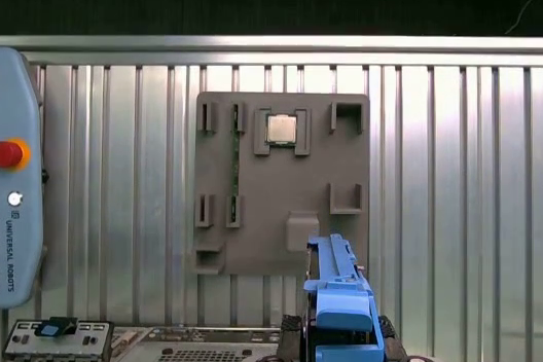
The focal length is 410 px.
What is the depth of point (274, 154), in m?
0.482
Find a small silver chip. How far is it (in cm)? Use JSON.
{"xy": [281, 127], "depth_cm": 47.1}
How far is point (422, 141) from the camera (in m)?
0.493
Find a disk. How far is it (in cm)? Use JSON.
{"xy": [338, 291], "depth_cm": 13.3}
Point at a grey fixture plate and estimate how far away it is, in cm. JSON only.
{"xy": [281, 182], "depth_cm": 48.2}
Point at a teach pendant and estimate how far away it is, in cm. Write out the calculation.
Position in the image: (9, 208)
Edge pixels: (13, 49), (13, 306)
Span in the image = 306 - 49 = 257 px
Physical span ≈ 28.8 cm
Depth = focal length * physical span / span in the image = 410 * 28.8 / 257 = 45.9 cm
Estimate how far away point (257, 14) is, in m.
1.315
